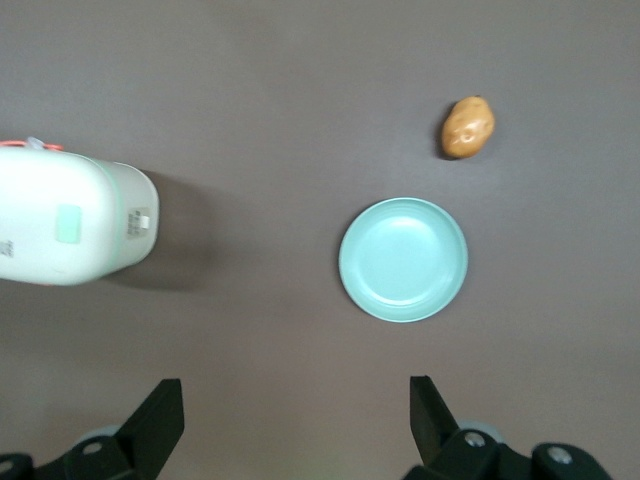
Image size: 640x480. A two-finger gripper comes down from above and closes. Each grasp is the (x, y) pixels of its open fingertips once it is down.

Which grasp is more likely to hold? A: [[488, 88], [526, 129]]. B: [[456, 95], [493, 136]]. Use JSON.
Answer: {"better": "B", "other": "misses"}

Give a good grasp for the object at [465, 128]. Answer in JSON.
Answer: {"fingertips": [[441, 115], [488, 144]]}

